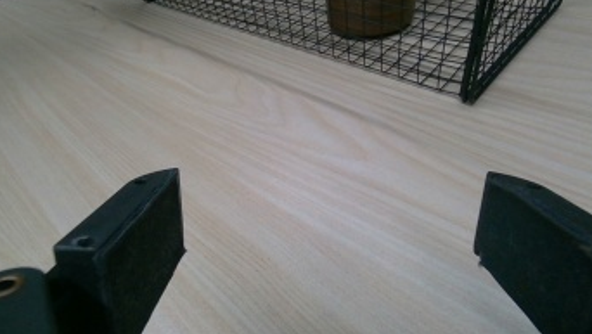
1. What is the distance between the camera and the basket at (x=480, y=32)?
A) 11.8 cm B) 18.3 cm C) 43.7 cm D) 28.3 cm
B) 18.3 cm
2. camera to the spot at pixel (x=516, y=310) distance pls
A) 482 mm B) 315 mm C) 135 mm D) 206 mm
C) 135 mm
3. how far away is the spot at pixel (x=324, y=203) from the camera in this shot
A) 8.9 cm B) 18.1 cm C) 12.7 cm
B) 18.1 cm
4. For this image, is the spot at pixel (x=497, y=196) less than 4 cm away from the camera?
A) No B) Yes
A) No
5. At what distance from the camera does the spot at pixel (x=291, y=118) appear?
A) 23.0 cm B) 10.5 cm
A) 23.0 cm
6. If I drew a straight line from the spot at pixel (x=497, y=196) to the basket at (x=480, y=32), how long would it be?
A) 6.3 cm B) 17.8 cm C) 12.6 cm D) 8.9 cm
C) 12.6 cm
